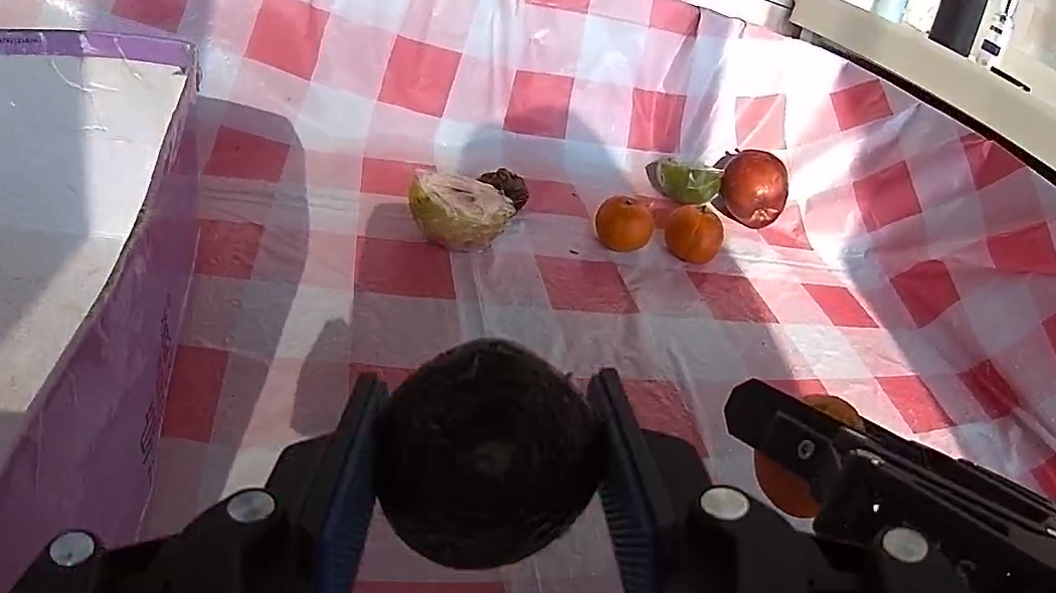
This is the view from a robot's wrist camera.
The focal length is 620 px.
To sit at the horizontal centre of the frame, the open purple box at pixel column 72, row 441 should move right.
In the frame, the pale wrapped fruit at pixel column 460, row 210 relative to the open purple box at pixel column 72, row 441 is on the right.
From the camera's view, relative to the red pomegranate, the open purple box at pixel column 72, row 441 is on the left.
Since the red pomegranate won't move, the dark round fruit at pixel column 485, row 466 must go to the right in the image to meet it.
the on-screen vertical direction for getting the pale wrapped fruit at pixel column 460, row 210 to the dark round fruit at pixel column 485, row 466 is down
the red pomegranate is the destination; in depth from the camera, the open purple box at pixel column 72, row 441 goes farther
Pushing the dark round fruit at pixel column 485, row 466 to the pale wrapped fruit at pixel column 460, row 210 moves it, in depth from the camera, farther
The answer for where the dark round fruit at pixel column 485, row 466 is vertically in the image relative to the red pomegranate is down.
